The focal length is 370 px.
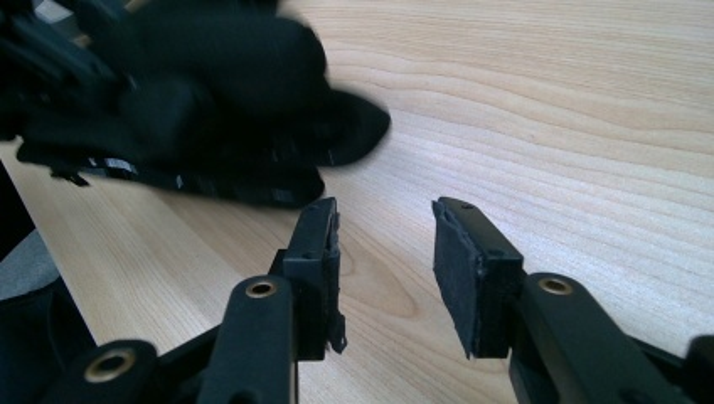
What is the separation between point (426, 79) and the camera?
22.9 cm

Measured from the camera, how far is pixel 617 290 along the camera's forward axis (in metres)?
0.135

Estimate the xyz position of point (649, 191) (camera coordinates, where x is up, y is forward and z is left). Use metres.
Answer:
(0.004, 0.149, -0.120)

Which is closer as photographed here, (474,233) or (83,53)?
(474,233)

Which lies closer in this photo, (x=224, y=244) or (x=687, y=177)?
(x=687, y=177)

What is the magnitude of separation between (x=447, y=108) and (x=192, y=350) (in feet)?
0.610

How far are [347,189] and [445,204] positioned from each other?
0.113 meters

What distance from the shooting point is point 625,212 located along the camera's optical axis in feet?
0.486

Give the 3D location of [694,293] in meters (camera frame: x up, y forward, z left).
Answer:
(-0.032, 0.127, -0.118)

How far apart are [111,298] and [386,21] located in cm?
27.0

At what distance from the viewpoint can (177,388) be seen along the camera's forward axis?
0.060 m

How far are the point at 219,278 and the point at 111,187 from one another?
0.160 meters

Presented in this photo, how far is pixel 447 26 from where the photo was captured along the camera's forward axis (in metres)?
0.250

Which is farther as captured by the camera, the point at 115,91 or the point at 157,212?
the point at 157,212

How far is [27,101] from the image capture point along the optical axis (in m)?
0.168

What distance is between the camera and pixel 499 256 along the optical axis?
7.0 centimetres

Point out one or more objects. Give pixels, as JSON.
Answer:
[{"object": "cloth", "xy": [209, 83]}]

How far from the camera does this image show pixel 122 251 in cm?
24.6
